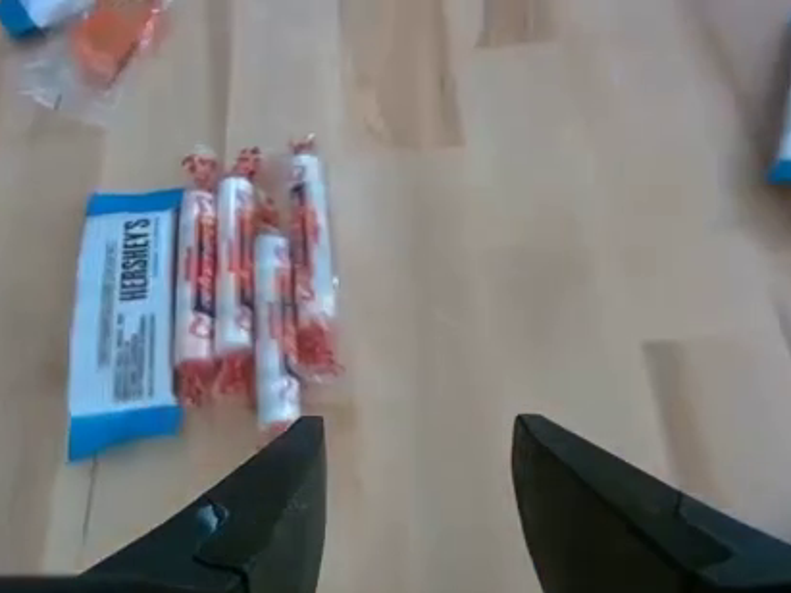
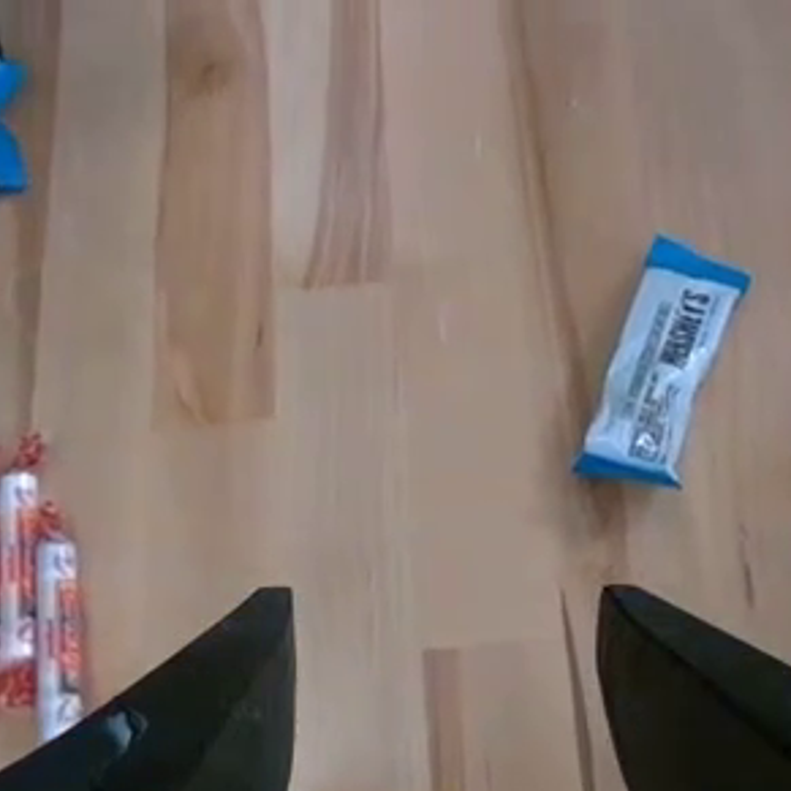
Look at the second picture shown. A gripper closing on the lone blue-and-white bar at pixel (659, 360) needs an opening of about 0.028 m.
